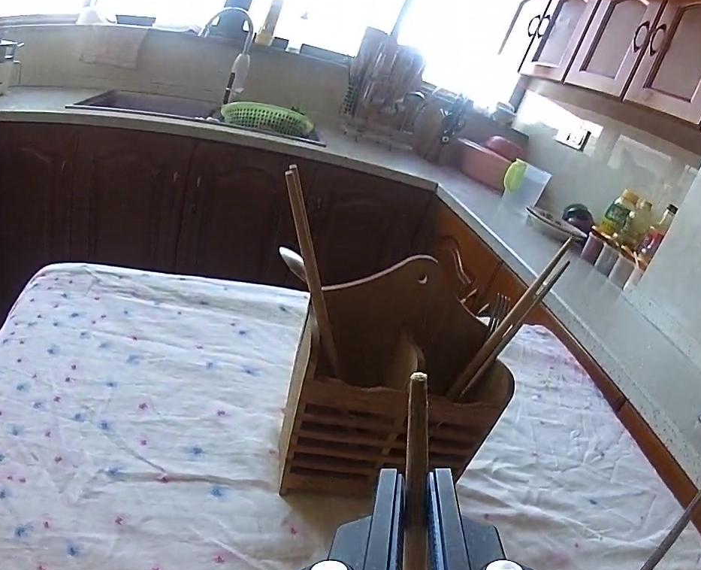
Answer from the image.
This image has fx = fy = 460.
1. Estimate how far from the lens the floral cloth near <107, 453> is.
Somewhere near 12.1 inches.
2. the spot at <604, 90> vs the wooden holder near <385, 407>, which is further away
The spot at <604, 90>, it's more distant.
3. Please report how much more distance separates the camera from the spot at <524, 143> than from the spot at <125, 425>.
Estimated 61.7 inches.
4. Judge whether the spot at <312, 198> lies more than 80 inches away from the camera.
No
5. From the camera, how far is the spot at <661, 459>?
It's about 19.2 inches away.
